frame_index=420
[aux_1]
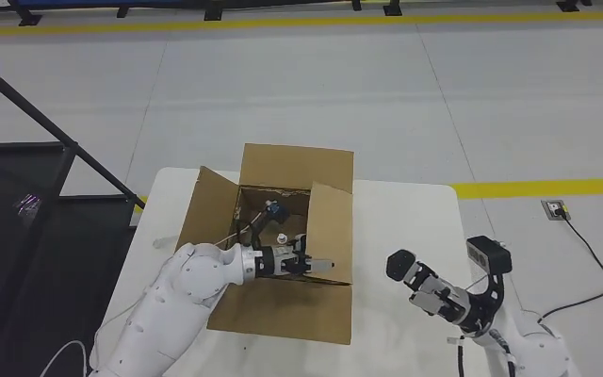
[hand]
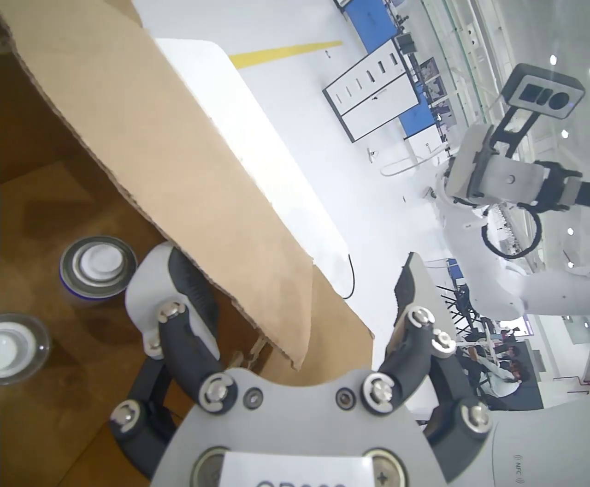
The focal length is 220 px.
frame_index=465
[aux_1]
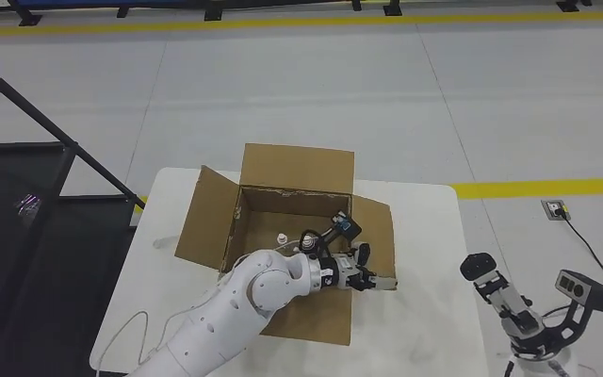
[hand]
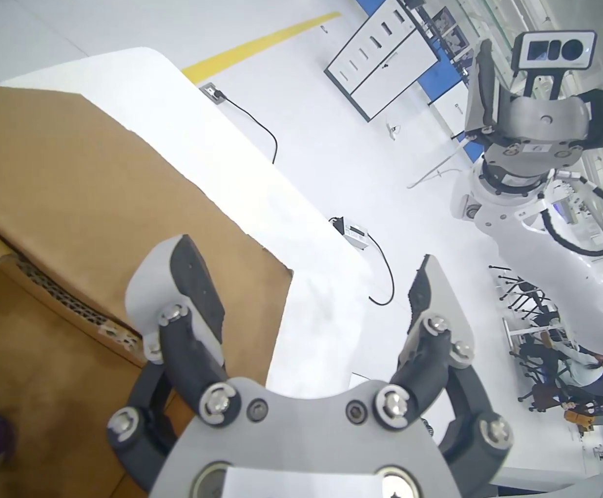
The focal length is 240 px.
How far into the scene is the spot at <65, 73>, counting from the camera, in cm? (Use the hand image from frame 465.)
25.9 cm from the camera.

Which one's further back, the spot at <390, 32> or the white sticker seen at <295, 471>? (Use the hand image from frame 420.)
I'd go with the spot at <390, 32>.

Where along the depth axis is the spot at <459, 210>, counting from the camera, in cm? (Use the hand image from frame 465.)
I'd say 32.1 cm.

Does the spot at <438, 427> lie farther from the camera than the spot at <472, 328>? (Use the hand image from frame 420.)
no

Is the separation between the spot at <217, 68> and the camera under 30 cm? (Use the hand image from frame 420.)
no

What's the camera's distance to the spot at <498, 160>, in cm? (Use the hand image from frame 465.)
Close to 20.9 cm.

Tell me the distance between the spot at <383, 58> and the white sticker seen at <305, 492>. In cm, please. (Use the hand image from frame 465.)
Just about 285.6 cm.

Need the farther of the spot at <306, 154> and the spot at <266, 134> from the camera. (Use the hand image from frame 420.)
The spot at <306, 154> is further away.

